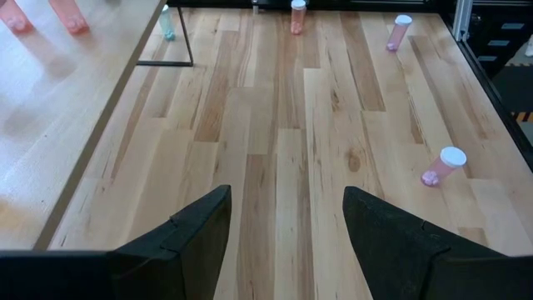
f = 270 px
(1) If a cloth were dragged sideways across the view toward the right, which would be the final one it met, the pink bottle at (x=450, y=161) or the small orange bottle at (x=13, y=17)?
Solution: The pink bottle
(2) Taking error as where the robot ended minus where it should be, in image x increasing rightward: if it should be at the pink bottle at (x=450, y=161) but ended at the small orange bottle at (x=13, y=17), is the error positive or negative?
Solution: Negative
